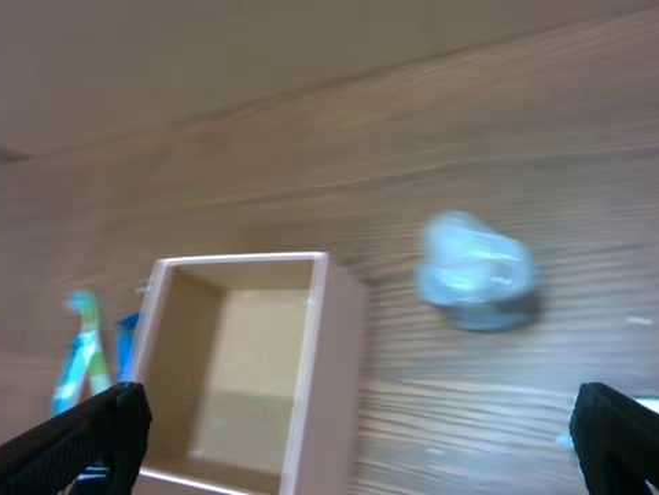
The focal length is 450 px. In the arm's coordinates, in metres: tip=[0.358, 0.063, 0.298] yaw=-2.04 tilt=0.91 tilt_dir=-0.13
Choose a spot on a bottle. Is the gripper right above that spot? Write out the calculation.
Bottle: pixel (475, 272)
Spot straight below the gripper: (508, 434)
Error right in the image ≈ 0.002 m
Error up in the image ≈ 0.098 m
Image right, in the arm's axes = (cos(yaw), sin(yaw)) = (cos(-2.04), sin(-2.04)) = (-0.452, -0.892)
Image up, in the arm's axes = (-sin(yaw), cos(yaw)) = (0.892, -0.452)
Move = error right × image right + error up × image up = 0.002 × (-0.452, -0.892) + 0.098 × (0.892, -0.452) = (0.087, -0.046) m
New position = tip + move = (0.358, 0.063) + (0.087, -0.046) = (0.445, 0.017) m
Distance to move = √(0.087² + (-0.046)²) = 0.098 m
Lined up (within 0.02 m)? 0.098 ≥ 0.02, so no
